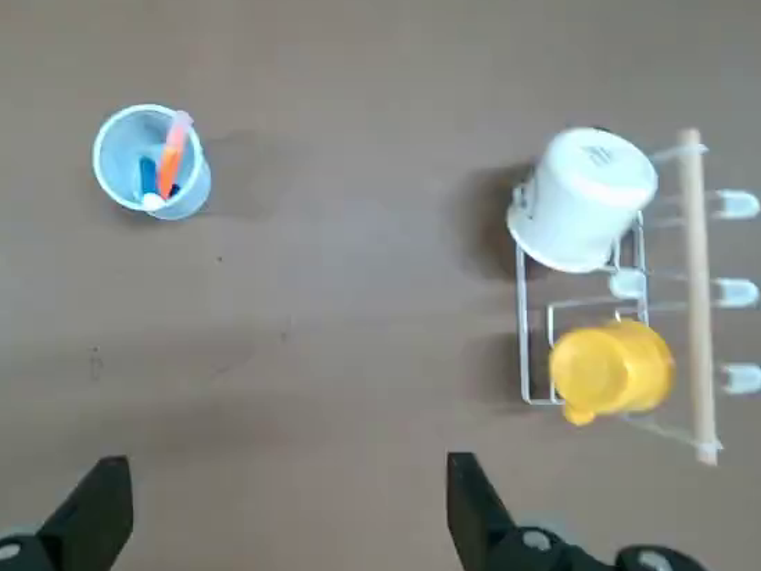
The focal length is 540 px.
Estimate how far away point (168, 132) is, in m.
0.489
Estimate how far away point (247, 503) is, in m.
0.539
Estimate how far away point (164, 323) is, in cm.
53.8
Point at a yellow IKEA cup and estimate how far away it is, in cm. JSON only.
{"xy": [613, 369], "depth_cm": 40.0}
